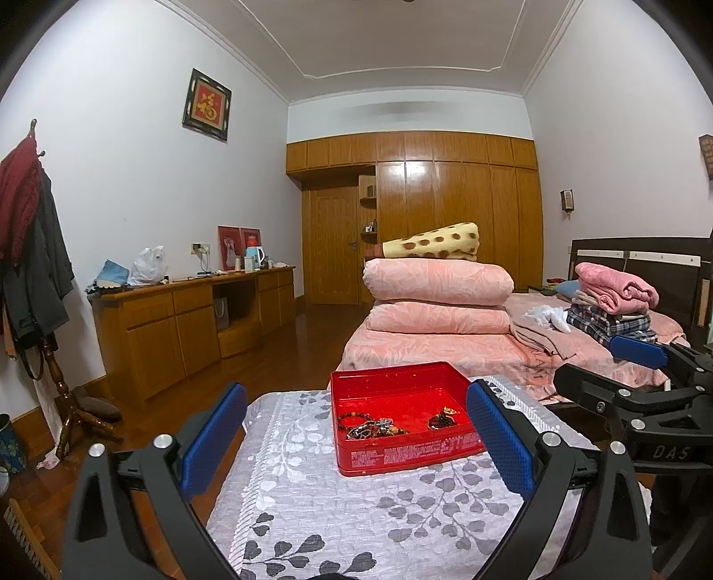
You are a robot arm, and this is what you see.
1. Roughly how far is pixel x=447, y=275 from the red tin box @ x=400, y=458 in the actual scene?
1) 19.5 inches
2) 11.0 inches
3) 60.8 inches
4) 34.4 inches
4) 34.4 inches
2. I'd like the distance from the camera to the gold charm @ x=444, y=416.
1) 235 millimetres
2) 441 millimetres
2) 441 millimetres
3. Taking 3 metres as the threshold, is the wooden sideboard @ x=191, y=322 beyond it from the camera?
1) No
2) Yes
1) No
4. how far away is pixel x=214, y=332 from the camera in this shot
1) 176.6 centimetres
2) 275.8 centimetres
1) 176.6 centimetres
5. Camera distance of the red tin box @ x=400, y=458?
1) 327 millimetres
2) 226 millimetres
1) 327 millimetres
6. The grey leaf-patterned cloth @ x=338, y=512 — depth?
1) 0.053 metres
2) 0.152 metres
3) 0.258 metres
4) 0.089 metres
3) 0.258 metres
